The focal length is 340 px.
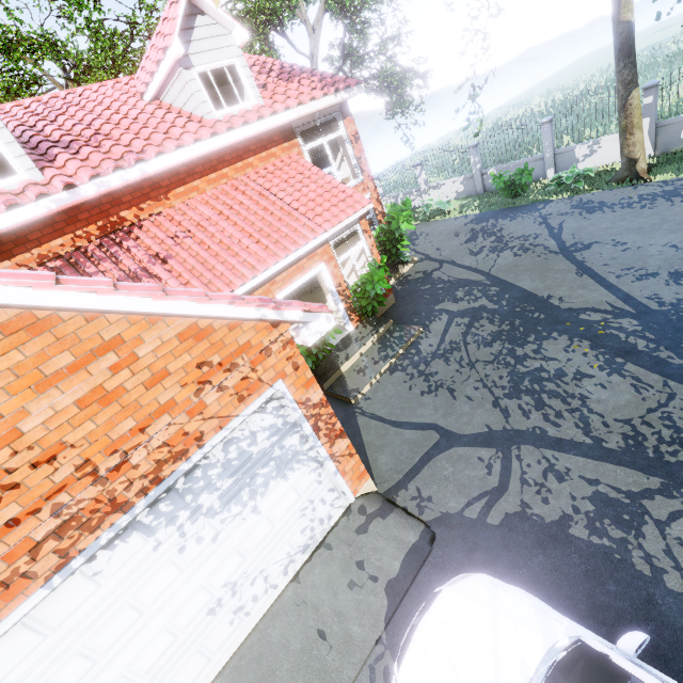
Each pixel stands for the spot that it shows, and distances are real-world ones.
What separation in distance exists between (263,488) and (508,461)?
3.74 meters

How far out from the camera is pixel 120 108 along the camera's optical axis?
9.59 metres

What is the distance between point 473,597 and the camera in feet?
11.2

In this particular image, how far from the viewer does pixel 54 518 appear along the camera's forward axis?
9.73 feet

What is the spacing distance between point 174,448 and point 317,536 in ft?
9.22

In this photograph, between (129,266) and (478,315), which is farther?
(478,315)

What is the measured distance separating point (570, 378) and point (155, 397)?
6601 mm

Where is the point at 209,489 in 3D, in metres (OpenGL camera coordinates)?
(-1.54, -1.72, -3.98)

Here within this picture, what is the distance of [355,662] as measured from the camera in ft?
13.2

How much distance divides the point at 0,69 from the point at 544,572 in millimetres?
27471

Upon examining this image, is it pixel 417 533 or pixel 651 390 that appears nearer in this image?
pixel 417 533

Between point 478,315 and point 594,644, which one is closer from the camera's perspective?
point 594,644

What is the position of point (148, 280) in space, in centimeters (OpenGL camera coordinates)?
(-412, 131, -731)

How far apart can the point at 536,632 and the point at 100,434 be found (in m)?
4.22

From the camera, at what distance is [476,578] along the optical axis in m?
3.58

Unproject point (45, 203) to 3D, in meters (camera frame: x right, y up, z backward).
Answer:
(-5.78, 2.70, -6.66)

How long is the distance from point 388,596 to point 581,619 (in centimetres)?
211

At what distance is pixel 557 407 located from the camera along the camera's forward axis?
5.79 meters

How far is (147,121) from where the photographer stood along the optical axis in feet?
29.6

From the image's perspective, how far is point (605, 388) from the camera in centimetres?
571

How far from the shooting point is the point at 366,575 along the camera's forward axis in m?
4.62

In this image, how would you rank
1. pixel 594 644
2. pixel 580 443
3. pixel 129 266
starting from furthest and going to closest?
1. pixel 129 266
2. pixel 580 443
3. pixel 594 644

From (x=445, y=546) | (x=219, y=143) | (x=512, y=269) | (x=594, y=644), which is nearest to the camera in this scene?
(x=594, y=644)
